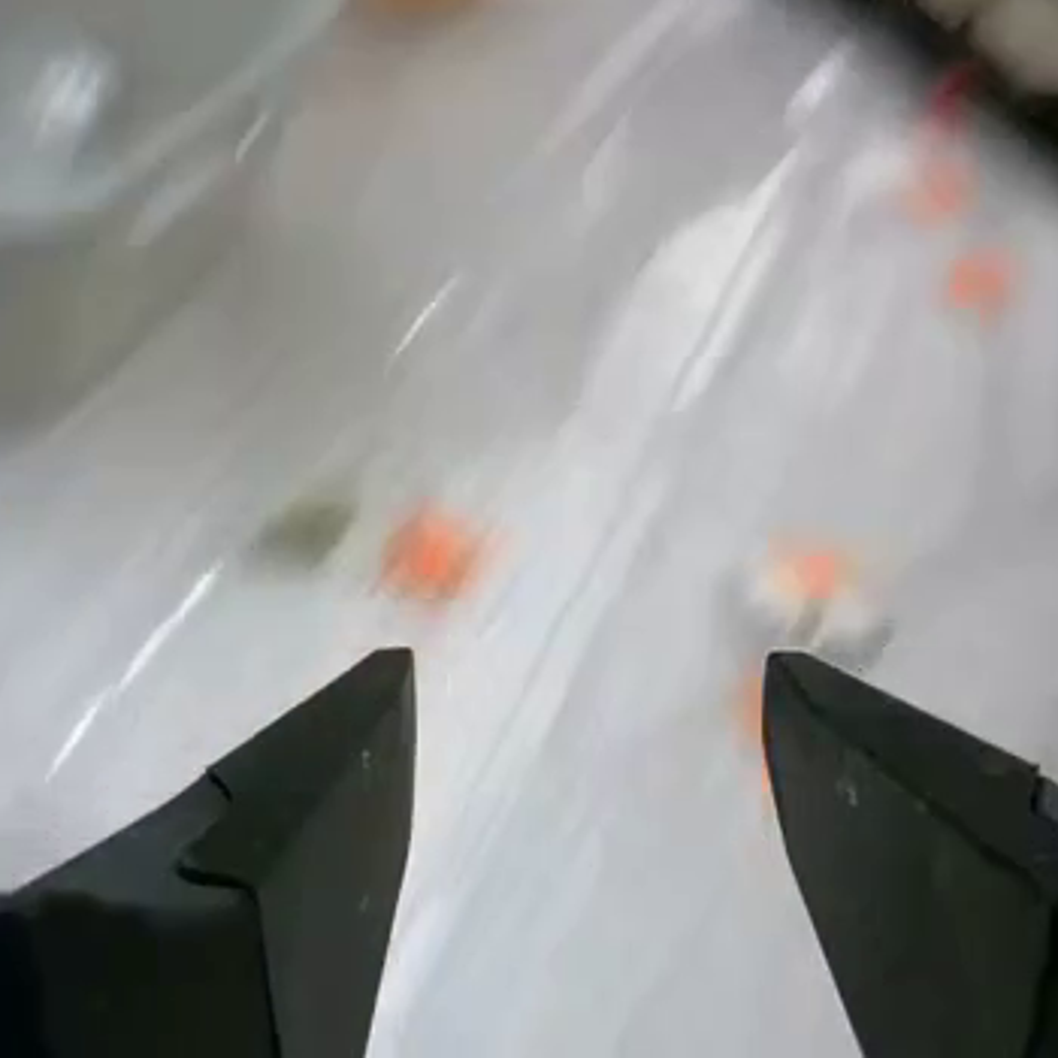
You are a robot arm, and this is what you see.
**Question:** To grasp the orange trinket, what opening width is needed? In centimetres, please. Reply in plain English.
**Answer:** The orange trinket has a width of 2.6 centimeters.

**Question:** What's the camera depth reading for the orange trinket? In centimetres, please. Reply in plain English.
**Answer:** Seen from the camera, the orange trinket lies at a depth of 26.8 centimeters.

